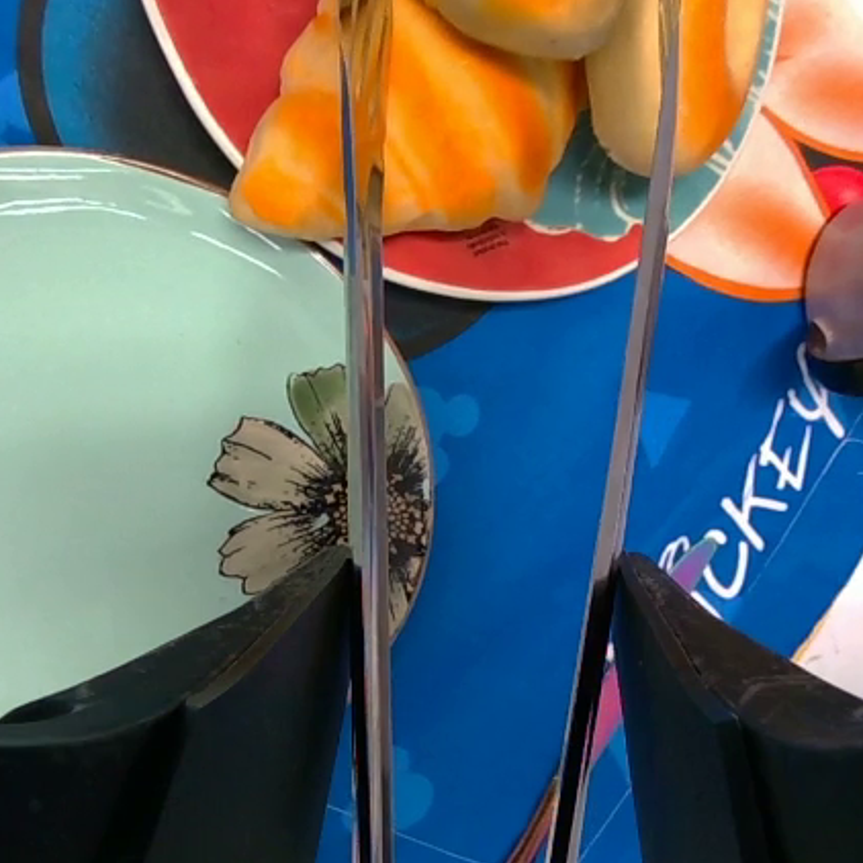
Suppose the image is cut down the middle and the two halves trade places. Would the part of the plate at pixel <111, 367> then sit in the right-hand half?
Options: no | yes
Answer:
yes
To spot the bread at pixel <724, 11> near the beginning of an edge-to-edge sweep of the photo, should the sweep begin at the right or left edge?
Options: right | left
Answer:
right
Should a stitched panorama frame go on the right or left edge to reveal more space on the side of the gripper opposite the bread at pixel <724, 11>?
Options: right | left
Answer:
left
